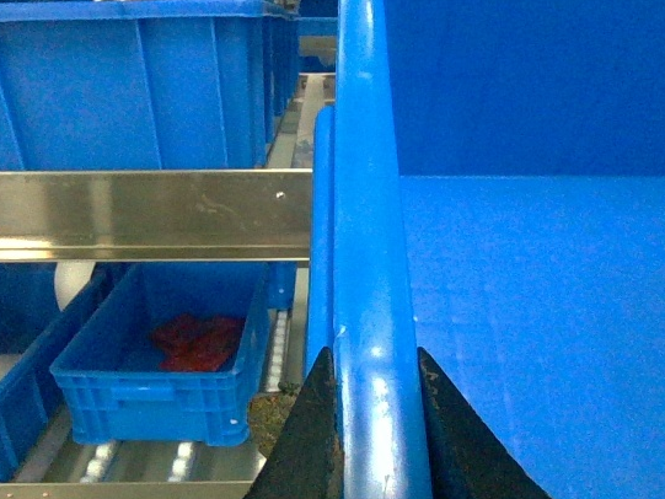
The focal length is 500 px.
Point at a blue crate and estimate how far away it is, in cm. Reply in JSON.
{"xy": [119, 397], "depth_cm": 81.3}
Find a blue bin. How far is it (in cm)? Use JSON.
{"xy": [141, 84], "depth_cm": 44.3}
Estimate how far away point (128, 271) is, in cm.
99.5
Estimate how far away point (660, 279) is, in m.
0.280
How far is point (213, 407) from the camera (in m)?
0.827
